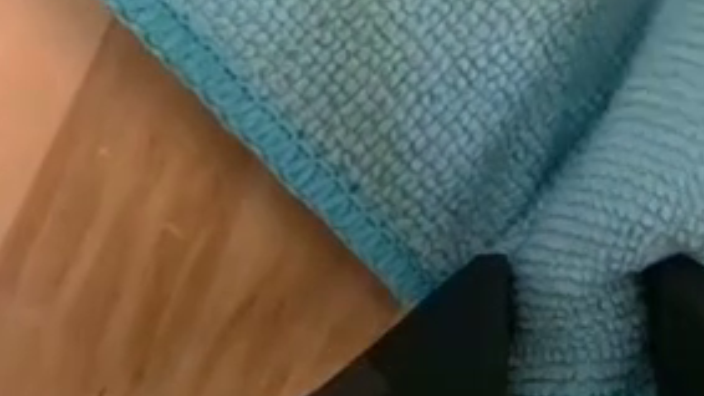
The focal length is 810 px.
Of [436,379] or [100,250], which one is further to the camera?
[100,250]

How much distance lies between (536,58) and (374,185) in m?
0.028

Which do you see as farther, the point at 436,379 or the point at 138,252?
the point at 138,252

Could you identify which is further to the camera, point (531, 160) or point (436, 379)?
point (531, 160)

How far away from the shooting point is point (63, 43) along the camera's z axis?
8.9cm

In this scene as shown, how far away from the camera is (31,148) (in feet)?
0.295

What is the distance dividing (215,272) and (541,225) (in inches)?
1.58

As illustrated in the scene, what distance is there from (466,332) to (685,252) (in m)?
0.035

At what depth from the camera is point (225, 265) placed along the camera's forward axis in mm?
99

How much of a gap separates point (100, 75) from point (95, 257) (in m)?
0.020

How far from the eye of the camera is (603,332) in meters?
0.097

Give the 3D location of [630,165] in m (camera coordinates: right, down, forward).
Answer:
(0.035, -0.004, 0.097)

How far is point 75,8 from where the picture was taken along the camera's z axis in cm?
8.9

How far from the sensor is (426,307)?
0.284ft

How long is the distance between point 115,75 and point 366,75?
2.8 cm

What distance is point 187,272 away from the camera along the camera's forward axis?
98mm

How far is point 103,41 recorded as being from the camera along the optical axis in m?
0.090

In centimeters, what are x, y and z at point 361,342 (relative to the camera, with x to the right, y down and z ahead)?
(0.2, 1.9, 10.8)

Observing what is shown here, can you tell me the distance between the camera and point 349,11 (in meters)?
0.097

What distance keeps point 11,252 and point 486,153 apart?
0.056 metres

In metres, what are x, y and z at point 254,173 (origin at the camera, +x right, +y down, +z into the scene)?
(-0.011, -0.003, 0.099)
